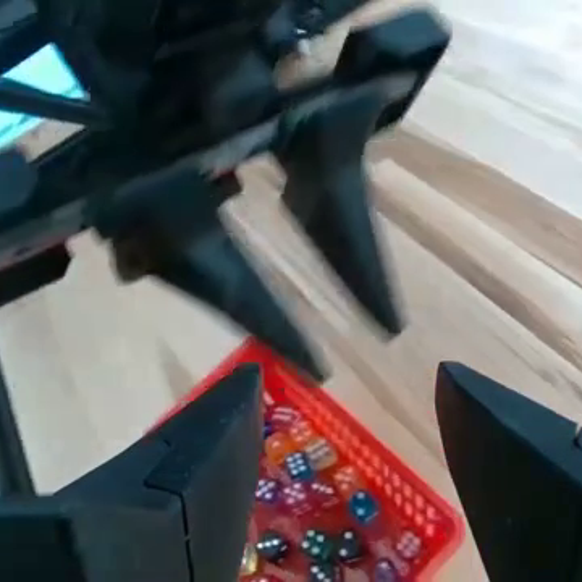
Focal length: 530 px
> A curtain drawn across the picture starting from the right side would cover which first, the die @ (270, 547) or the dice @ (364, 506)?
the dice
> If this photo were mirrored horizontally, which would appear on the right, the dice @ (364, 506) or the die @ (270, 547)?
the die
